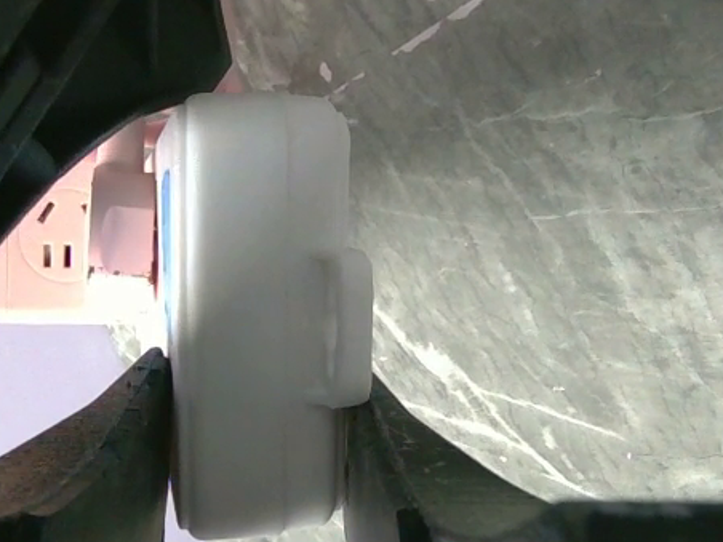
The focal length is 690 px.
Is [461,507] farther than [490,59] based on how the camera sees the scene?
No

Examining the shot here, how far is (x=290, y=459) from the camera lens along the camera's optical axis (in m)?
0.122

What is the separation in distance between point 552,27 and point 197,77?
96 millimetres

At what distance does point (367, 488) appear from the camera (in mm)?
105

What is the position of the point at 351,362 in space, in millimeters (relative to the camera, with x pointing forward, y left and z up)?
(122, 2, -16)

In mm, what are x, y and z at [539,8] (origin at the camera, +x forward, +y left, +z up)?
(192, -47, 70)

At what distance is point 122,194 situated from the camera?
19.2 centimetres

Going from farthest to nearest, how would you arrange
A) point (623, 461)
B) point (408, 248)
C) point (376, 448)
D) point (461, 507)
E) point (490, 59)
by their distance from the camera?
1. point (408, 248)
2. point (623, 461)
3. point (490, 59)
4. point (376, 448)
5. point (461, 507)

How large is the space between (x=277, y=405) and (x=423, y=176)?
0.144 m

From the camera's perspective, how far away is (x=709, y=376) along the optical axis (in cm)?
19.7

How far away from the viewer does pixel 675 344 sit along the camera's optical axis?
200 mm

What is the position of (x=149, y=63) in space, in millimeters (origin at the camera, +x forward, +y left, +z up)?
(144, 45, 44)

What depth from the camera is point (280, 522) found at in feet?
0.408

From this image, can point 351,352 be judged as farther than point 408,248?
No

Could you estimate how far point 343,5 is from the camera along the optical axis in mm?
244

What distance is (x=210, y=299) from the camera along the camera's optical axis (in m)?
0.116

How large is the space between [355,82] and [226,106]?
0.480ft

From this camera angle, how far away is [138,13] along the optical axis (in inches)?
5.17

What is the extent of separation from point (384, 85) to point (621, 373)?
0.403ft

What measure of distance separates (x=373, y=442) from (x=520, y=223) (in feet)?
0.460

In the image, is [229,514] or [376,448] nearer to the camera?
[376,448]

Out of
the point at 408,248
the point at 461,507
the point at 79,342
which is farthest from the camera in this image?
the point at 79,342

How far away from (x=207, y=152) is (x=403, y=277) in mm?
173
